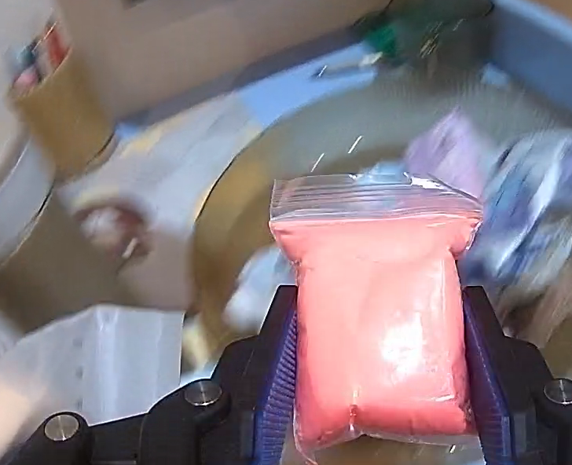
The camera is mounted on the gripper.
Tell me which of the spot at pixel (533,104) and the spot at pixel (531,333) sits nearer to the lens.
the spot at pixel (531,333)
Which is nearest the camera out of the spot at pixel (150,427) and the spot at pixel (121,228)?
the spot at pixel (150,427)
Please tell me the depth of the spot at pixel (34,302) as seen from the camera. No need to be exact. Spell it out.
one hundred ninety-five millimetres
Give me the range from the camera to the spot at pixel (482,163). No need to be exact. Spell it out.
two hundred fifty-two millimetres
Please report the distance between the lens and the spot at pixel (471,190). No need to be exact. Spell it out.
two hundred thirty-four millimetres
